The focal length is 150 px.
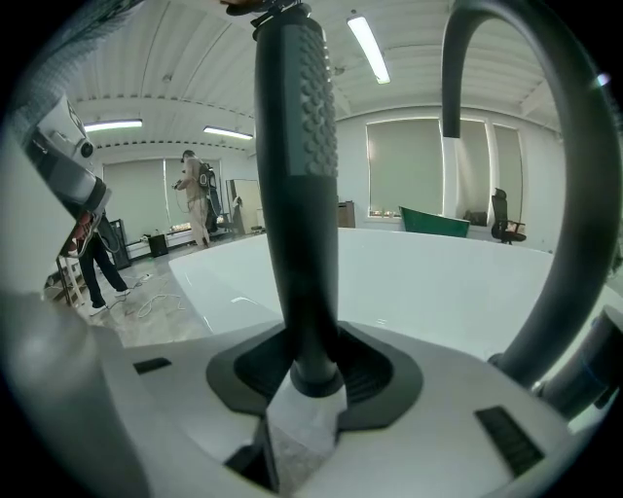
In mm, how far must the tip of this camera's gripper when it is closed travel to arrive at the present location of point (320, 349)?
45

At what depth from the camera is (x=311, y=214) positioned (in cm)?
14.9

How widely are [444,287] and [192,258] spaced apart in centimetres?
119.8

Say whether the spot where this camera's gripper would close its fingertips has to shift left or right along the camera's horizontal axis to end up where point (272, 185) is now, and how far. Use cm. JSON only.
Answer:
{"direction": "left", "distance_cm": 4.0}

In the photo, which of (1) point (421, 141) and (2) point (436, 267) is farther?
(1) point (421, 141)

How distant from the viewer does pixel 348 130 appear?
323.6 cm

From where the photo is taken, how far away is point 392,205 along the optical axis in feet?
11.113

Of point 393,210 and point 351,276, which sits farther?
point 393,210

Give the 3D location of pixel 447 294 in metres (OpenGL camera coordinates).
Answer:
(0.709, -0.250, -0.600)

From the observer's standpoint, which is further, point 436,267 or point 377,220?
point 377,220

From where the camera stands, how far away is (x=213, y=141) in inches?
145.81

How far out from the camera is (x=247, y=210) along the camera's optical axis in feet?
16.599

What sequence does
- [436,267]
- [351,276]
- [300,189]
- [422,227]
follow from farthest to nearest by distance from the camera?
[422,227] > [351,276] > [436,267] > [300,189]

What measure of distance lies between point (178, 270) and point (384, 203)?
4019 mm

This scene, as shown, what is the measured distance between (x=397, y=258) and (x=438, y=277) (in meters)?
0.248

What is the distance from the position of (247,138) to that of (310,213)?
4.718 meters

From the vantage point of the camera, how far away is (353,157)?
343.0cm

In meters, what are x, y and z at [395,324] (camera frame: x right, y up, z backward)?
(0.483, -0.456, -0.742)

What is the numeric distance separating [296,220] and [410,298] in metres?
0.855

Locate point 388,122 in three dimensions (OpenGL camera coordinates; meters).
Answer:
(1.861, 3.117, -2.740)

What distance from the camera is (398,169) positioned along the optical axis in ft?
9.995

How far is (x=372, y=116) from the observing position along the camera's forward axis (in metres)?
2.831

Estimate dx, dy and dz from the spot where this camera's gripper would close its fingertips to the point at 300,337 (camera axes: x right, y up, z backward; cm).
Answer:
(-0.5, -2.8, -1.2)

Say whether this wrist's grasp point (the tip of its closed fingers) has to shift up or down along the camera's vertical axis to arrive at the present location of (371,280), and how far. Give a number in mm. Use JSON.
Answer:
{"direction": "down", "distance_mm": 149}

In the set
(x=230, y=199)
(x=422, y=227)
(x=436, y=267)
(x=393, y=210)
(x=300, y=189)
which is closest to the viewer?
(x=300, y=189)

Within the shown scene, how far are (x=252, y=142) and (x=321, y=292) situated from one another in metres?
6.301

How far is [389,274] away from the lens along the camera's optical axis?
78.0 centimetres
